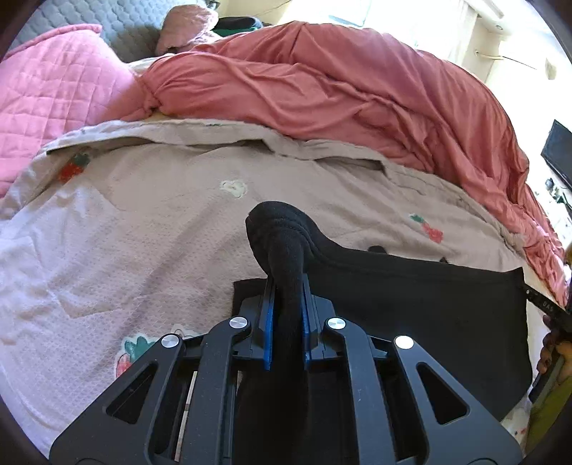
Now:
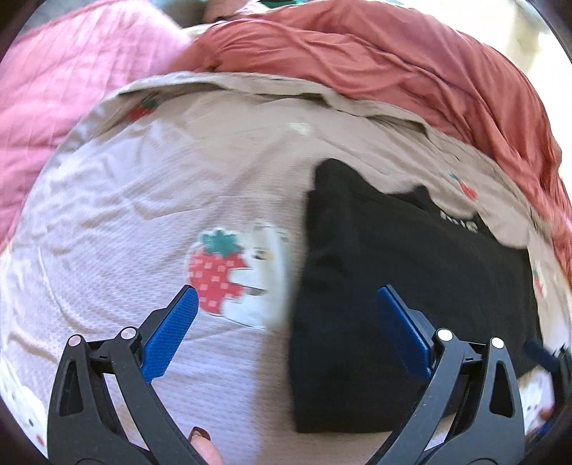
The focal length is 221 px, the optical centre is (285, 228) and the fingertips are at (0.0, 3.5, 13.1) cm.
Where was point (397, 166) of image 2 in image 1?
[350, 223]
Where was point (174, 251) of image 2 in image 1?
[101, 360]
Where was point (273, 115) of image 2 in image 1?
[204, 173]
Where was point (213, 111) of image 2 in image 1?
[138, 173]
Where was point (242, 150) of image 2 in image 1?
[165, 226]
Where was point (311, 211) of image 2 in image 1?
[237, 305]
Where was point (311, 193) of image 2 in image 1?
[237, 283]
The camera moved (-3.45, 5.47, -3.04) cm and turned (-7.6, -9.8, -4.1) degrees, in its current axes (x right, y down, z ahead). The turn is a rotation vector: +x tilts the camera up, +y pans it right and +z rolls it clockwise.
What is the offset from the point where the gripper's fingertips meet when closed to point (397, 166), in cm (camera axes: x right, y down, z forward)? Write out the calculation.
Same point in image 1: (350, 223)
Lens distortion: too large to triangulate
Estimated depth ~ 28.2 cm
Right of the camera ~ 16.3 cm
Down from the camera ~ -8.9 cm
From the fingertips = (right, down, depth) - fingertips = (16.3, -8.9, 28.2) - (0.0, 3.5, 13.1) = (16.3, -12.4, 15.1) cm
Is that point where the fingertips would close? no
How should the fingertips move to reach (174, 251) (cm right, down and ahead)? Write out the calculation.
Same point in image 1: (101, 360)
Lens distortion: too large to triangulate
Estimated depth ~ 16.3 cm
Right of the camera ~ -9.1 cm
Down from the camera ~ 1.9 cm
From the fingertips = (right, down, depth) - fingertips = (-9.1, 1.9, 16.3) - (0.0, 3.5, 13.1) = (-9.1, -1.6, 3.2) cm
Is that point where the fingertips would close? no
